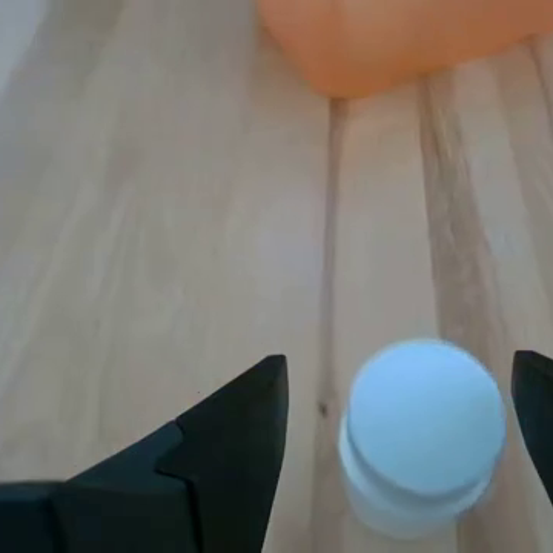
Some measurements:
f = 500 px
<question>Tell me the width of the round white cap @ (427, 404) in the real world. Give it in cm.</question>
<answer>~4cm</answer>
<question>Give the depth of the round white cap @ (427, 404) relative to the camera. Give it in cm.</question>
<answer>~11cm</answer>
